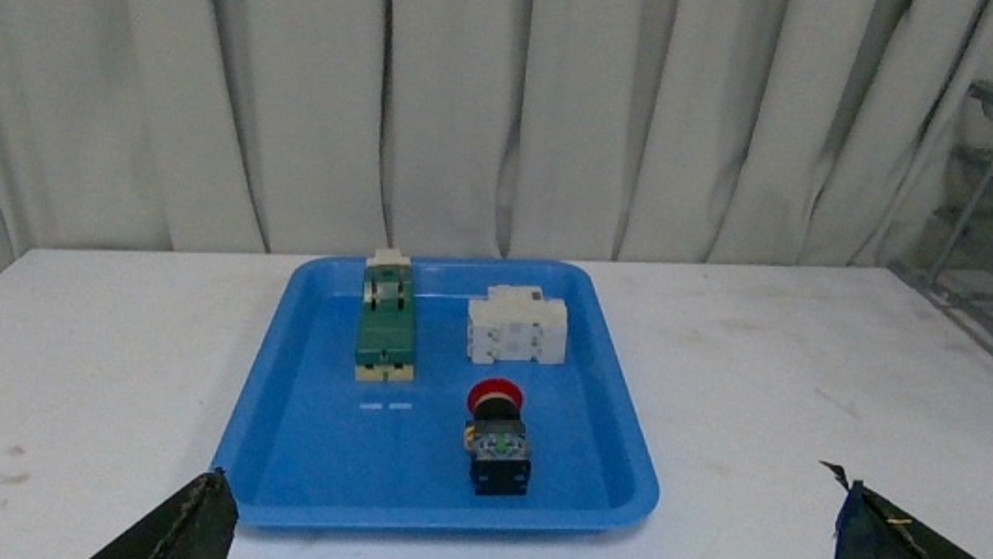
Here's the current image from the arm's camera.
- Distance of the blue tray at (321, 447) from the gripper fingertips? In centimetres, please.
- 41.7 cm
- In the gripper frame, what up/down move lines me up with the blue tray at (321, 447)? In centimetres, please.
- down: 25.4 cm
